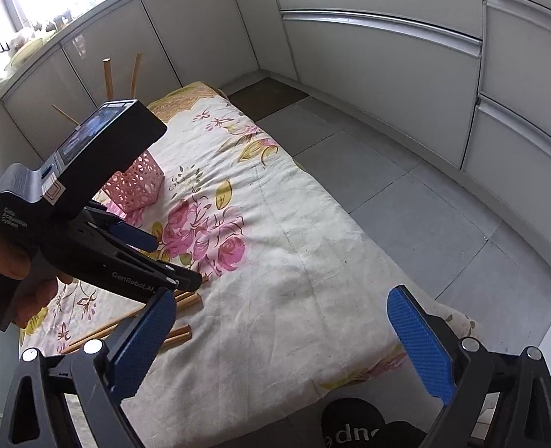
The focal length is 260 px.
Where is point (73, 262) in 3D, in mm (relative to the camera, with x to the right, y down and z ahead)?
(-102, 20, 104)

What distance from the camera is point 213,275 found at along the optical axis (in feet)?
0.851

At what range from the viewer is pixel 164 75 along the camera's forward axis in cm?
100.6

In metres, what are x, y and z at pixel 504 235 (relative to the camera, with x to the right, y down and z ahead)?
(0.558, 0.033, 0.462)

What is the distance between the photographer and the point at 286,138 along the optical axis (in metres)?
0.903

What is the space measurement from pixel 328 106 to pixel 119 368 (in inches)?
42.17

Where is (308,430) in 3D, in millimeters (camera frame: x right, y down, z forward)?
(61, 403, 395)

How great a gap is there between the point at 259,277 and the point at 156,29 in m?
1.190

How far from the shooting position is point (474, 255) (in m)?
0.471

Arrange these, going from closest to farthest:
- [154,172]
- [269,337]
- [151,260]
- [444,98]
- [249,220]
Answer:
[151,260] → [269,337] → [249,220] → [154,172] → [444,98]

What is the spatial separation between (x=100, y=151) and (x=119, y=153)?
12 mm

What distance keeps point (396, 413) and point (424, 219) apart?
44.2 cm

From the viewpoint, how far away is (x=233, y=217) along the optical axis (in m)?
0.299

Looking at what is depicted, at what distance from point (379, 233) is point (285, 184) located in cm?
36.9

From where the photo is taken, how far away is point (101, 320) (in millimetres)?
262

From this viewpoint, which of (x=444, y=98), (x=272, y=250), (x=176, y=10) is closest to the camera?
(x=272, y=250)

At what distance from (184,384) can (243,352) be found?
6.7 centimetres

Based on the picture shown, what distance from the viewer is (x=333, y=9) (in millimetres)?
524

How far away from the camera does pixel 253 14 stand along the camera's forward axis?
0.875 meters

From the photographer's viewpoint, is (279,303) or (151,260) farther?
(279,303)

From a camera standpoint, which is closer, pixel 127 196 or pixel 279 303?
pixel 279 303

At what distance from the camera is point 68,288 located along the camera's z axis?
315 millimetres

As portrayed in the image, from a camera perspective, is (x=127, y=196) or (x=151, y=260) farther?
(x=127, y=196)
